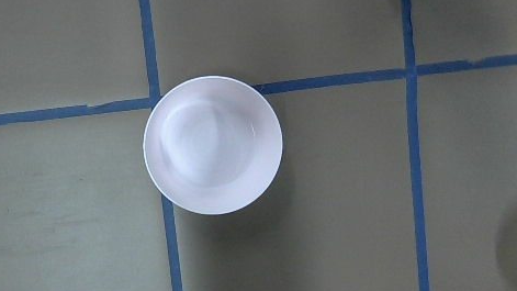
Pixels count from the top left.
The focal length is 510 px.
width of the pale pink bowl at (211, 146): 12.1 cm
